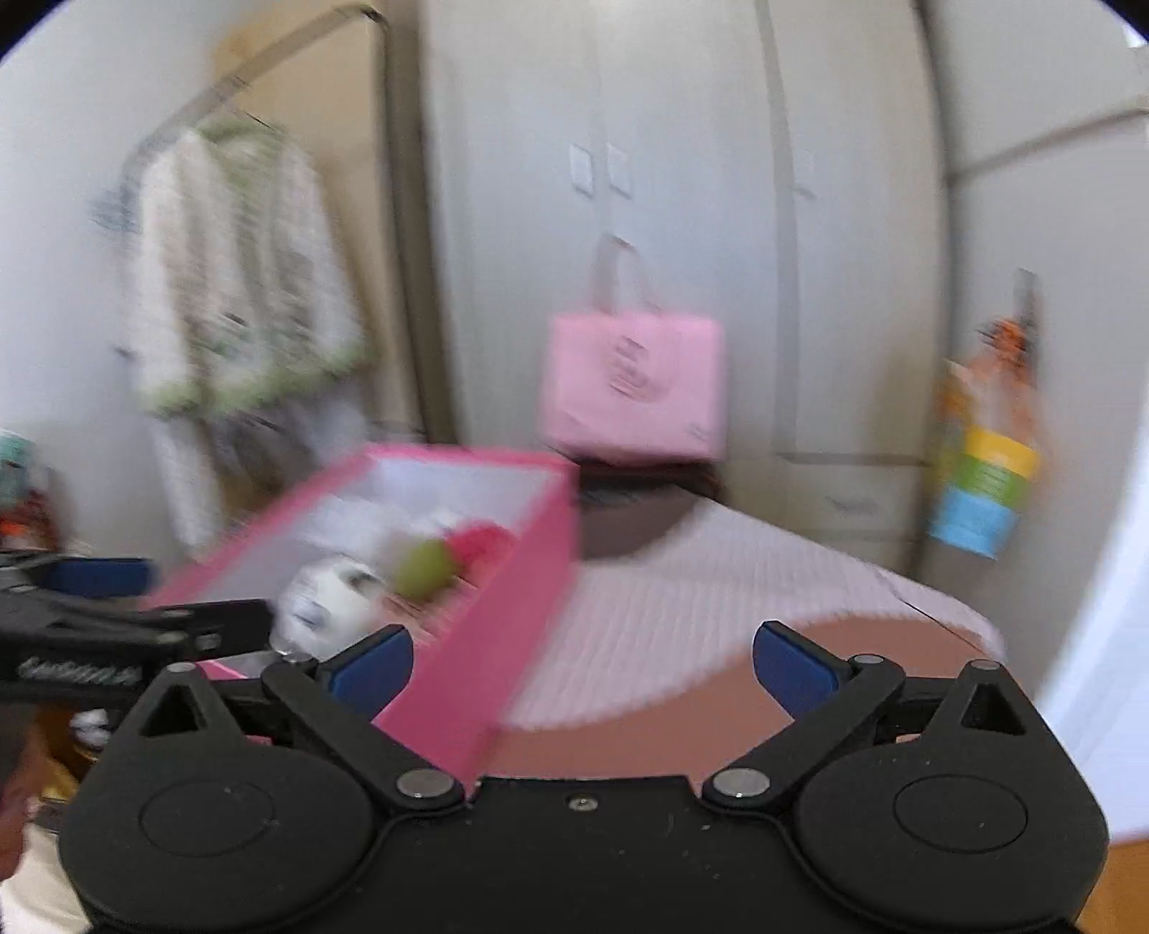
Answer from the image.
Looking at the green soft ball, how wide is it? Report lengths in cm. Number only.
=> 3.5
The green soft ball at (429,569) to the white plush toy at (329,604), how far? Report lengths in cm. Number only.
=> 7.8
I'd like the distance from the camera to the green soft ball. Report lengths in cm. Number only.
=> 36.1
